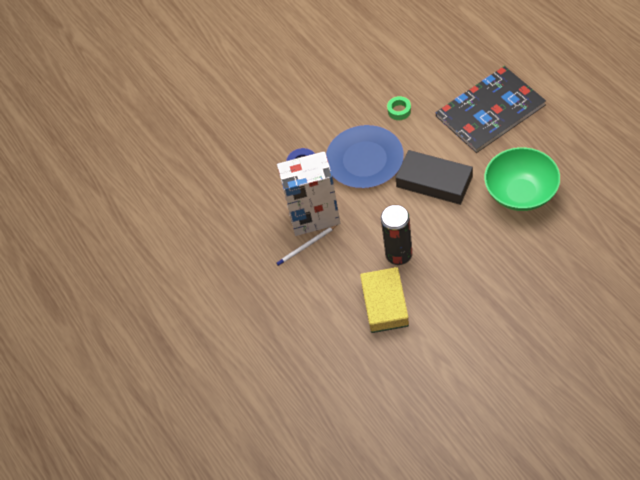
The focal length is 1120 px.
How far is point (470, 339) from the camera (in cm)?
205.0
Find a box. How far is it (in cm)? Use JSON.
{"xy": [309, 193], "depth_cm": 211.2}
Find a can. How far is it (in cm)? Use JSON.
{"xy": [396, 235], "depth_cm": 206.1}
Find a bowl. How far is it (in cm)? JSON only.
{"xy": [522, 179], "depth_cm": 222.3}
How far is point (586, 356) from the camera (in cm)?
200.5
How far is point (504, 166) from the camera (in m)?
2.225
